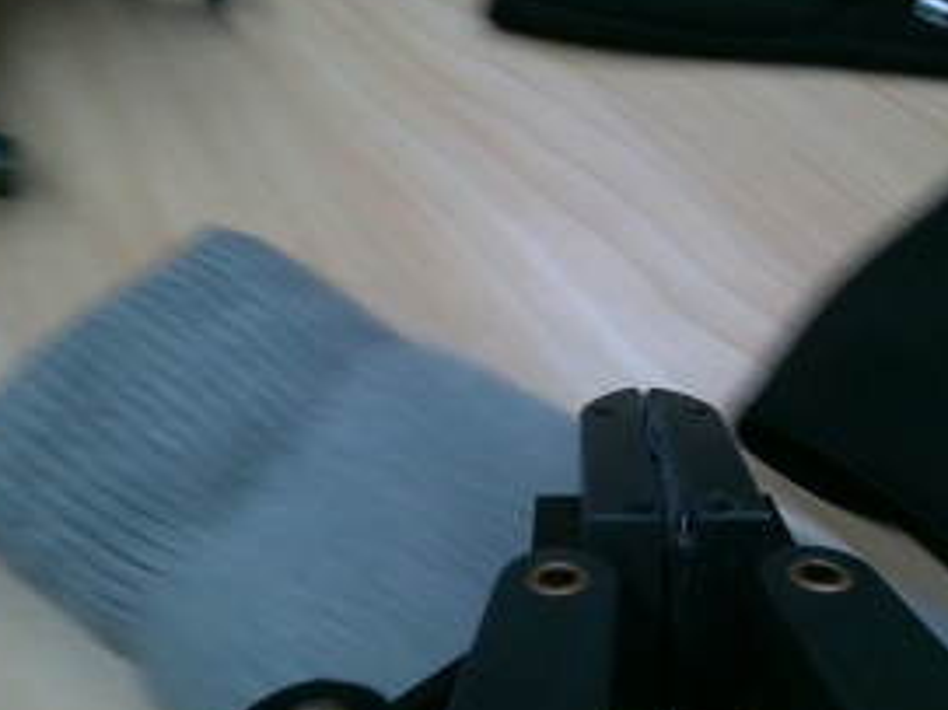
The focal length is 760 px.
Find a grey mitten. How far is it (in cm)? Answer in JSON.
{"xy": [243, 470], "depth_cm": 16.5}
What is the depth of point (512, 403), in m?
0.18
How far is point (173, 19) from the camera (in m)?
0.26
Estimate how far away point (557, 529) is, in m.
0.09
